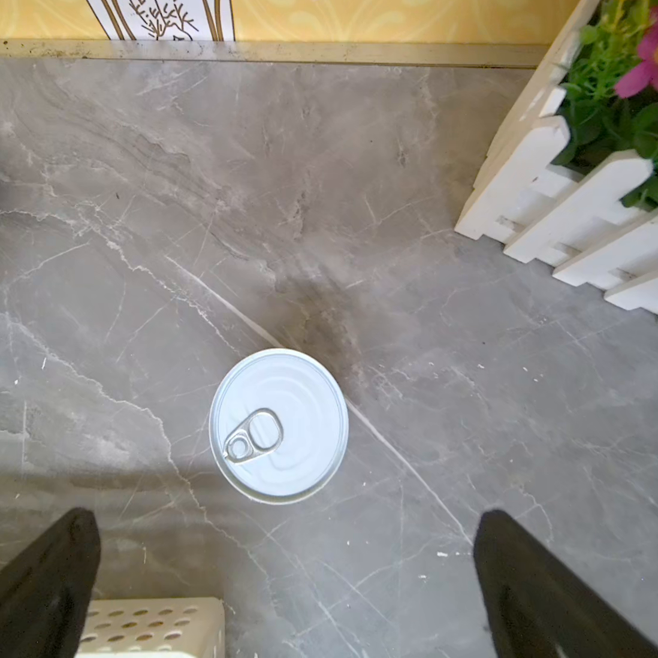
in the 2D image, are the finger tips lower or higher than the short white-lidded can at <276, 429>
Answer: lower
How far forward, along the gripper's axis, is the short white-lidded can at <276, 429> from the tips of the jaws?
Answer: 0.106 m
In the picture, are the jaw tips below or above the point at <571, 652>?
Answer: above
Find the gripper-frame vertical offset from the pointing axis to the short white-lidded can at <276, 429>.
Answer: 0.069 m down
